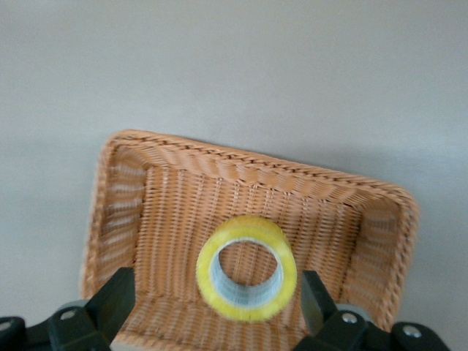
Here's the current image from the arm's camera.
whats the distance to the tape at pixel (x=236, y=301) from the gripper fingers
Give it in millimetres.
183 mm.

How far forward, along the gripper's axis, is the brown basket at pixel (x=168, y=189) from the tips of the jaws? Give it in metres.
0.202 m.

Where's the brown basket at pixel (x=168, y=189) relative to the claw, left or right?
Left.

